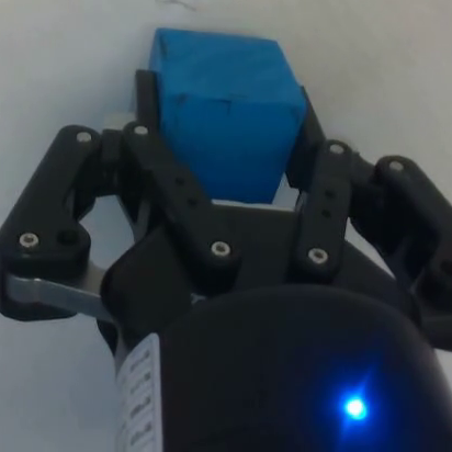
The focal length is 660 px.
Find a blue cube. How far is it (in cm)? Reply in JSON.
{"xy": [227, 108], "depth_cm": 21.2}
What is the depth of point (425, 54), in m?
0.28
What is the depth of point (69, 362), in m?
0.40
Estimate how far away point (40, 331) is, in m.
0.39
